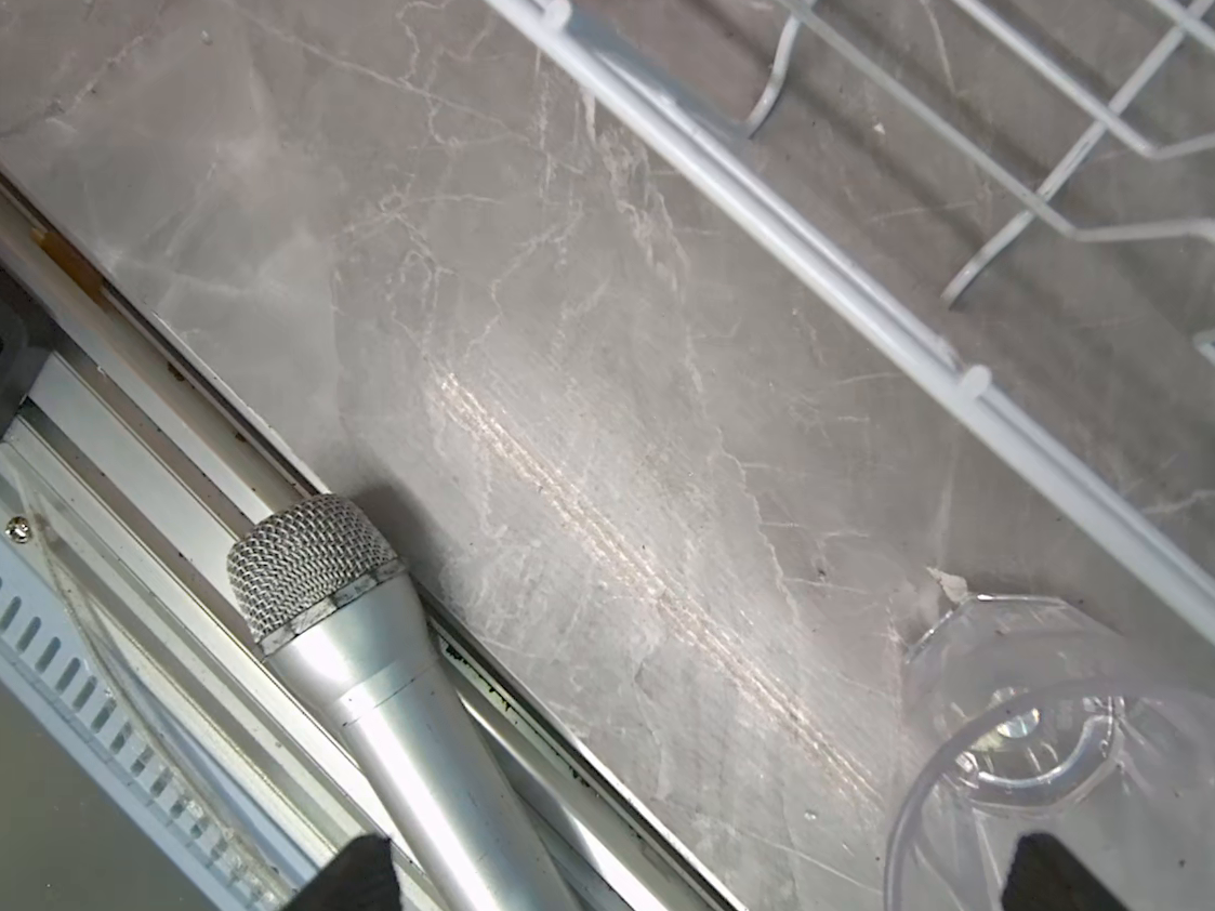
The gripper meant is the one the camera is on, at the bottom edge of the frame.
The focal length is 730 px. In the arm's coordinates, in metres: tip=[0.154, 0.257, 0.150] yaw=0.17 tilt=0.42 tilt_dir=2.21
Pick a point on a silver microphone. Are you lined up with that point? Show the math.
Silver microphone: pixel (316, 573)
Going straight down, the gripper lands at: (793, 585)
Error right in the image ≈ -0.138 m
Error up in the image ≈ 0.007 m
Image right, in the arm's axes = (cos(yaw), sin(yaw)) = (cos(0.17), sin(0.17)) = (0.986, 0.169)
Image up, in the arm's axes = (-sin(yaw), cos(yaw)) = (-0.169, 0.986)
Move = error right × image right + error up × image up = -0.138 × (0.986, 0.169) + 0.007 × (-0.169, 0.986) = (-0.137, -0.016) m
New position = tip + move = (0.154, 0.257) + (-0.137, -0.016) = (0.017, 0.241) m
Distance to move = √((-0.137)² + (-0.016)²) = 0.138 m
Lined up (within 0.02 m)? 0.138 ≥ 0.02, so no
